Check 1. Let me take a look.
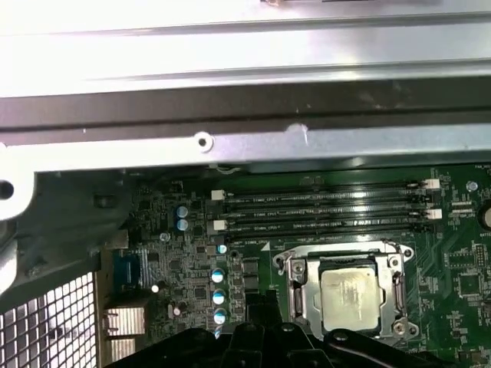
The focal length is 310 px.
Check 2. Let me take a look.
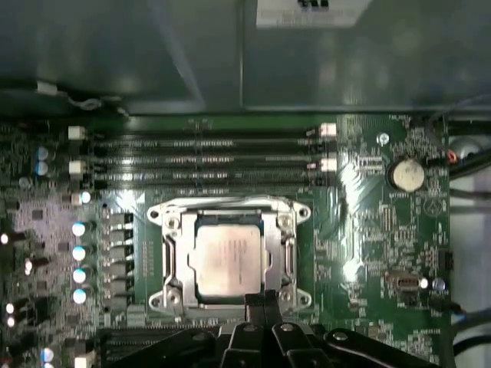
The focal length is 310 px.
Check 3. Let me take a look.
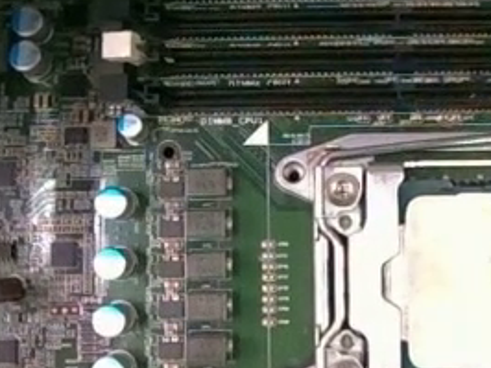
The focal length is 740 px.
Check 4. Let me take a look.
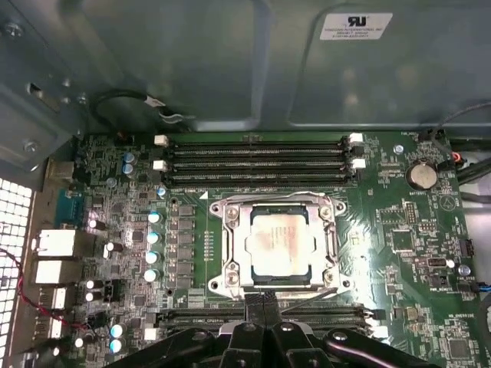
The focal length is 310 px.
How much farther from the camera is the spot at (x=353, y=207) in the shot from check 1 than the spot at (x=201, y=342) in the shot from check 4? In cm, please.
11.6

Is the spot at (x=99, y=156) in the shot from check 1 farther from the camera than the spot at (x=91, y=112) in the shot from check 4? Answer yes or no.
No

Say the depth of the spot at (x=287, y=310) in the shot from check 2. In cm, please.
19.1

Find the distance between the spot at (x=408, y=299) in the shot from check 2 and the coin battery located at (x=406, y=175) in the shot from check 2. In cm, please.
8.0

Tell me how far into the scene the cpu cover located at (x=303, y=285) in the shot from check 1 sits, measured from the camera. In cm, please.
21.4

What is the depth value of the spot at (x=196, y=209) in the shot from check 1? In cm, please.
22.0

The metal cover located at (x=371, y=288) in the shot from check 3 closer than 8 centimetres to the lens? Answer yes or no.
No

